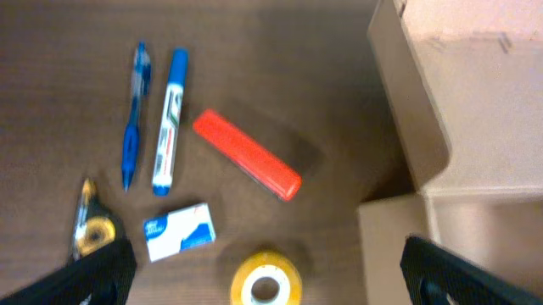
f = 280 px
Query: A caption banner slides in from one edge of the photo. From which edge, bottom or top, must it come to cover the tape roll at (266, 265) before the white marker at (163, 176)?
Result: bottom
Query: Pick the item nearer the photo's left edge: the blue pen at (142, 62) or the tape roll at (266, 265)?
Result: the blue pen
Query: Would the blue pen at (142, 62) have to move leftward in the picture to reach its centre?
Result: no
Query: Suppose the right side of the image were blacked out. Would the box at (180, 231) be hidden?
Result: no
